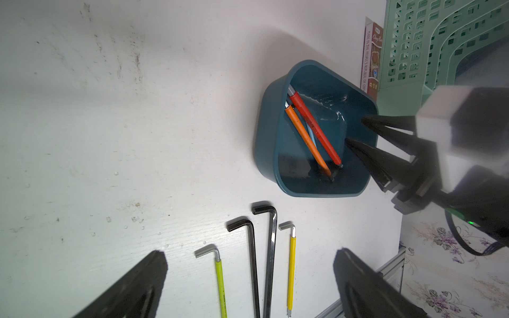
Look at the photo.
[request] Is the gripper more to the left than the hex key @ (232, 226) is?
(A) No
(B) Yes
[reply] (A) No
[request] What forward advance puts the fingertips level with the hex key @ (232, 226)?
(A) 0.124 meters
(B) 0.074 meters
[reply] (A) 0.124 meters
